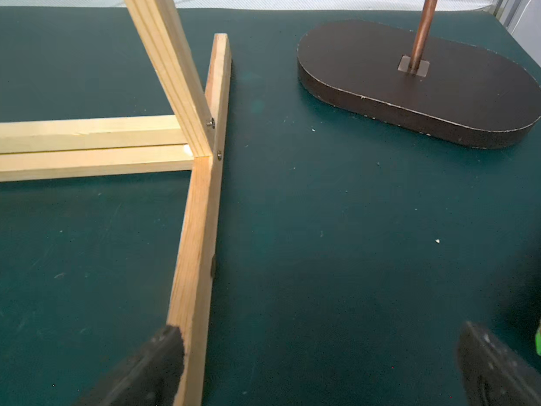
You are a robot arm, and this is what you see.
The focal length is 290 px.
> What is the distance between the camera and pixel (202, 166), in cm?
I'd estimate 19.3 cm.
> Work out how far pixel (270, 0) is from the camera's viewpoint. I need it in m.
That's 0.370 m.
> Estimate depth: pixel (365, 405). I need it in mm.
139 mm or so.
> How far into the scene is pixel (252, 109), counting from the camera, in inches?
About 10.1 in.
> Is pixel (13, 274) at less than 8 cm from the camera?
no
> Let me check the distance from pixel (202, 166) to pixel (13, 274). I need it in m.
About 0.117 m.
